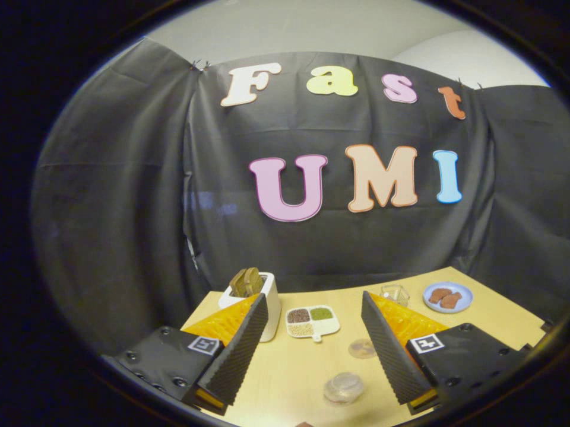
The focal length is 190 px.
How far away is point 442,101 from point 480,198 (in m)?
0.690

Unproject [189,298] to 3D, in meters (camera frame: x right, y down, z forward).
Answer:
(-0.455, 0.424, 0.733)

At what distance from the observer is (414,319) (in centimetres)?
8.0

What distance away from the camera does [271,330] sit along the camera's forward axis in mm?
424

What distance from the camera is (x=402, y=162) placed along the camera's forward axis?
2.303ft

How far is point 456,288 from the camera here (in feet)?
1.481

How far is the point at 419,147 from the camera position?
2.273 ft

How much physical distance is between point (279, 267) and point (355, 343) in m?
0.502

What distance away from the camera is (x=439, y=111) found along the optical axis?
0.648 m

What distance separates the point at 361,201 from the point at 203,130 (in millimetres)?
786

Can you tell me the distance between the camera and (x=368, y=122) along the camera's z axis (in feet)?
2.253

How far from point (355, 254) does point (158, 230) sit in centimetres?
84.1

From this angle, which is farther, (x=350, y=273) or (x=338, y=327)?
(x=350, y=273)

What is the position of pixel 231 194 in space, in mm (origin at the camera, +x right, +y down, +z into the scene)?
(-222, -92, 785)

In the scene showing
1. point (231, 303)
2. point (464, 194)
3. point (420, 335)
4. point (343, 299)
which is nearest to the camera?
point (420, 335)

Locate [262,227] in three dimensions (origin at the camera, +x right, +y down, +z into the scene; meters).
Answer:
(-0.095, 0.064, 0.794)

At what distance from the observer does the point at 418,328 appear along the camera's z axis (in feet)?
0.228

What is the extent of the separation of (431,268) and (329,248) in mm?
557

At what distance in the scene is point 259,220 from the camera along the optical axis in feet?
2.594

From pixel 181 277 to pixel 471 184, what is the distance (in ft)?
5.005

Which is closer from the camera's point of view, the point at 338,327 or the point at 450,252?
the point at 338,327

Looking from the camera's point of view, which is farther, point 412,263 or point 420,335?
point 412,263

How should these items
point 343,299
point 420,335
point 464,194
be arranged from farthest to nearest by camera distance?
point 464,194
point 343,299
point 420,335
